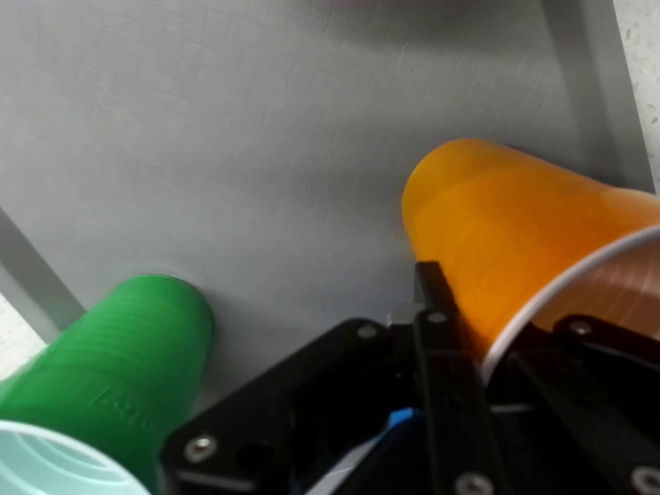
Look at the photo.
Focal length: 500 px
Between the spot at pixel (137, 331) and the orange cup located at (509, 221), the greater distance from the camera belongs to the spot at pixel (137, 331).
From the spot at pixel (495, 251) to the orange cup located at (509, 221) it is 1.1 cm.
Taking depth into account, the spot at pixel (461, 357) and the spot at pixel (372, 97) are 15.0 cm apart.
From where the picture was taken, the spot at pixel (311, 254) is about 25.7 cm away.
